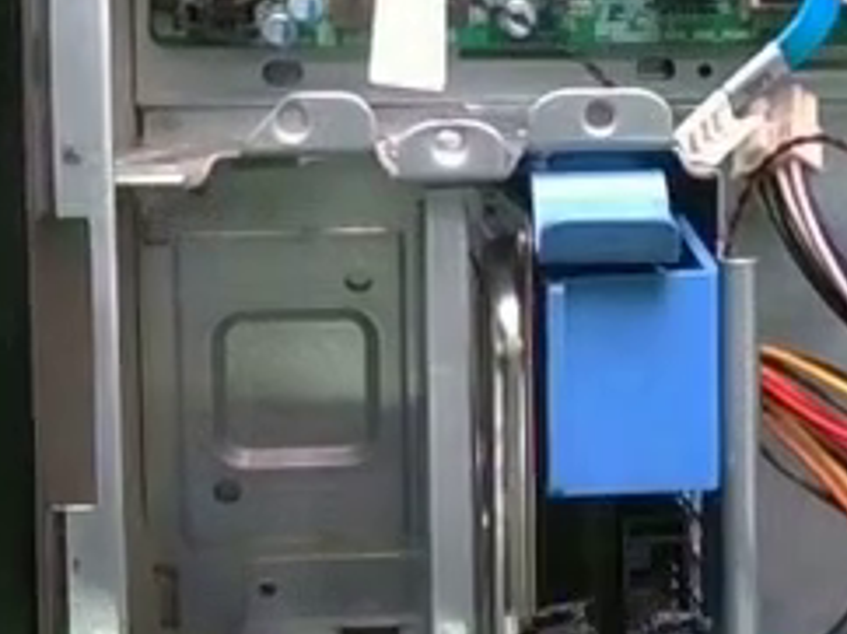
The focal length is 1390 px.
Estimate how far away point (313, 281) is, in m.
0.318
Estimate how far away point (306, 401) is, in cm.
31.9
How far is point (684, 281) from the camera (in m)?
0.168
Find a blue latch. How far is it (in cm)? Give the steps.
Pixel: (631, 278)
Endpoints: (622, 169), (637, 491)
Apparent size = sqrt((637 - 622)^2 + (491 - 169)^2) = 322 px
Actual size: about 4.0 cm
Depth = focal length * actual size / apparent size = 1390 * 4.0 / 322 = 17.3 cm
